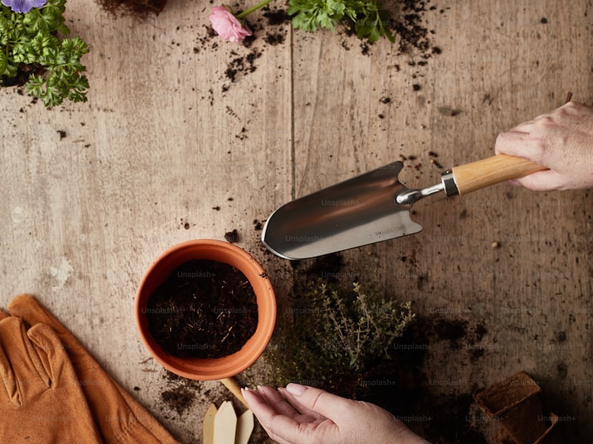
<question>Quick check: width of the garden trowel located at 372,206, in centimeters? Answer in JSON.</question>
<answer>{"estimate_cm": 6.5}</answer>
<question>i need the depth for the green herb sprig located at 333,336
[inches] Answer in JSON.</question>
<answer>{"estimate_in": 26.9}</answer>
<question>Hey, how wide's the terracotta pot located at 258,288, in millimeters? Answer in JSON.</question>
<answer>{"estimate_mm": 139}</answer>
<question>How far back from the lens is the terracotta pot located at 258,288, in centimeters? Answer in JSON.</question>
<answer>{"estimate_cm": 67.7}</answer>
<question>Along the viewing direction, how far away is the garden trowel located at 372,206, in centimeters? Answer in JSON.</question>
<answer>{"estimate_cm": 67.1}</answer>
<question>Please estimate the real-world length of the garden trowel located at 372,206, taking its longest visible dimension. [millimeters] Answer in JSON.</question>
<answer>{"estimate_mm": 276}</answer>
